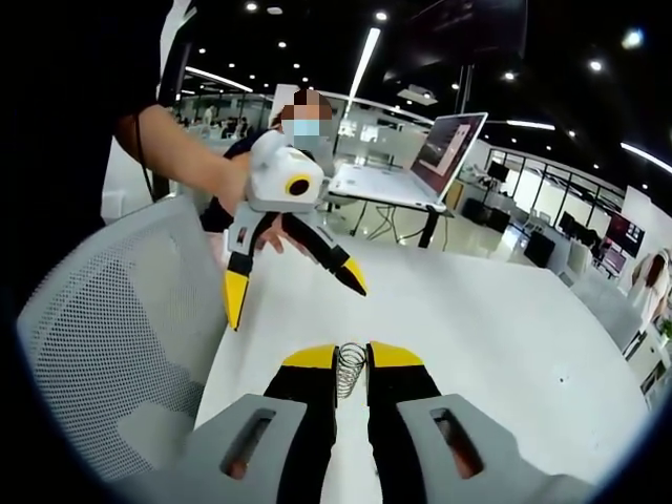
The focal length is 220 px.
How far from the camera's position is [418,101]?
14.585 feet

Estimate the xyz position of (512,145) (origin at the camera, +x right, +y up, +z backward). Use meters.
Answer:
(4.526, 2.753, -4.282)

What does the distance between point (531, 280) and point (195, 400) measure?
97.1 cm

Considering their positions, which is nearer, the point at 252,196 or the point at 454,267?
the point at 252,196

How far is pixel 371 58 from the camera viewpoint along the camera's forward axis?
3309mm

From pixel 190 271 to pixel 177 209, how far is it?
7.7cm

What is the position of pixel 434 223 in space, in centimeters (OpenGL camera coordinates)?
(29.1, 7.9, -69.0)

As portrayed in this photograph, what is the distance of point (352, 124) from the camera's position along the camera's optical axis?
5.139 metres

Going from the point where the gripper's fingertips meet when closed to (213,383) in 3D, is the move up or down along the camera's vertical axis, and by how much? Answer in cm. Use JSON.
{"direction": "down", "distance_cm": 9.0}

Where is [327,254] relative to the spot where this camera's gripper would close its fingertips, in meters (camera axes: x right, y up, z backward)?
(-0.026, 0.053, -0.138)

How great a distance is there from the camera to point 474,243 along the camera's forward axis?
3.296 metres

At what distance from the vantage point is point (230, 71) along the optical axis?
376.3 centimetres

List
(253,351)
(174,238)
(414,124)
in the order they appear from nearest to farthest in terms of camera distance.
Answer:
(174,238) → (253,351) → (414,124)

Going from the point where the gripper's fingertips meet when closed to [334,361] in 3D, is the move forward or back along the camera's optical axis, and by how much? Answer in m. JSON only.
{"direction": "back", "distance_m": 0.036}

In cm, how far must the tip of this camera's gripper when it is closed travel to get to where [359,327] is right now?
20.0

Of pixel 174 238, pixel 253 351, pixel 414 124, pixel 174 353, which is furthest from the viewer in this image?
pixel 414 124

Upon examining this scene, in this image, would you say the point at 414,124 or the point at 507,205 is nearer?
the point at 507,205

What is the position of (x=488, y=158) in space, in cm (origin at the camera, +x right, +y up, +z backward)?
(400.6, 249.5, -493.2)

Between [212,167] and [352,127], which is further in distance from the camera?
[352,127]

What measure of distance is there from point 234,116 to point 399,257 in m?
6.091

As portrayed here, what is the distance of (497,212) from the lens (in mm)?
4147

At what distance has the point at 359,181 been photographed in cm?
54.0

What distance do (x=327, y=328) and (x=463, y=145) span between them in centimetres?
46.5

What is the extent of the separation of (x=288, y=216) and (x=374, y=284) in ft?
0.758

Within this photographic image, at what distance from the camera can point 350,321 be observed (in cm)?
32.2

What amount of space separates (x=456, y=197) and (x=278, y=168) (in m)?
5.106

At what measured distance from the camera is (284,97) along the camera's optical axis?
172.60 inches
